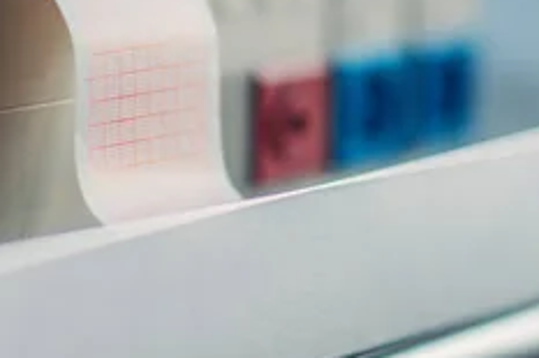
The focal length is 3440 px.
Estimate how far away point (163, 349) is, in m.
0.739
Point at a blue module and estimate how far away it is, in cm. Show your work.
Location: (373, 109)
Opposite edges: (359, 165), (387, 54)
Apparent size = sqrt((387 - 359)**2 + (165 - 54)**2) = 114 px
True size ~ 3.4 cm
Depth = focal length * true size / apparent size = 3440 * 3.4 / 114 = 102.6 cm
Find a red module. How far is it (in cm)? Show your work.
Location: (290, 125)
Opposite edges: (283, 181), (297, 70)
Apparent size = sqrt((297 - 283)**2 + (181 - 70)**2) = 112 px
True size ~ 3.1 cm
Depth = focal length * true size / apparent size = 3440 * 3.1 / 112 = 95.2 cm
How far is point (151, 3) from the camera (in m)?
0.823
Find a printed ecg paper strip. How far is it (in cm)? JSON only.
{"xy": [133, 61], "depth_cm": 81.2}
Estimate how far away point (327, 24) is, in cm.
98.8
